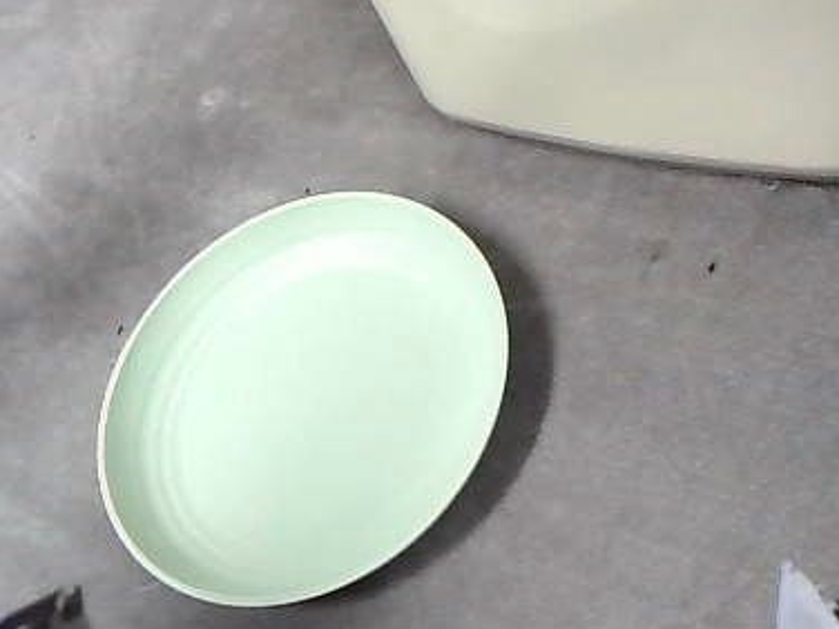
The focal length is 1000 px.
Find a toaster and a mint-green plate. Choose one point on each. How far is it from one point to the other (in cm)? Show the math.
Toaster: pixel (777, 32), depth: about 33.2 cm
Mint-green plate: pixel (306, 389), depth: about 45.5 cm
Gap in the image plane: about 20.6 cm
Depth gap = 45.5 - 33.2 = 12.3 cm
Straight-line distance = sqrt(gap in the image plane^2 + depth gap^2) = sqrt(20.6^2 + 12.3^2) = 24.0 cm
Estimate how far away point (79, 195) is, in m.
0.578
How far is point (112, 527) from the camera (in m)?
0.471
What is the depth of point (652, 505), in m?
0.379
